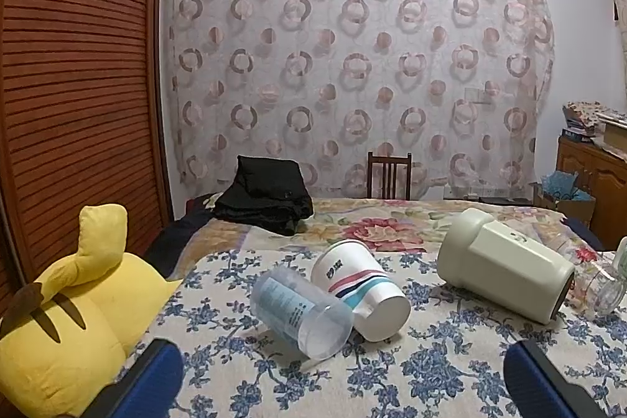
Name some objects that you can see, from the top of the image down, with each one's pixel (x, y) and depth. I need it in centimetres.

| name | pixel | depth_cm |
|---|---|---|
| wooden chair | [389, 165] | 218.9 |
| black folded clothing | [271, 195] | 129.9 |
| cardboard box | [583, 211] | 175.5 |
| white paper cup | [348, 270] | 35.4 |
| clear plastic cup | [311, 319] | 30.2 |

